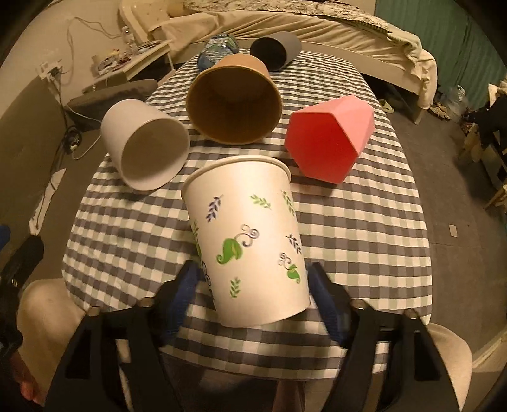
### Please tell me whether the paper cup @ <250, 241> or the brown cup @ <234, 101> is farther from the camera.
The brown cup, it's more distant.

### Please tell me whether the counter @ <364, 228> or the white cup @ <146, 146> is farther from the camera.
The white cup, it's more distant.

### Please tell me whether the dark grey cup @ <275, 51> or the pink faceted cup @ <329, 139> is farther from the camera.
The dark grey cup, it's more distant.

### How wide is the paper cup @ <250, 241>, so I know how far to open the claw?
Somewhere near 5.6 centimetres.

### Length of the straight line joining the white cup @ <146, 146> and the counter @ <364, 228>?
That's roughly 23.1 centimetres.

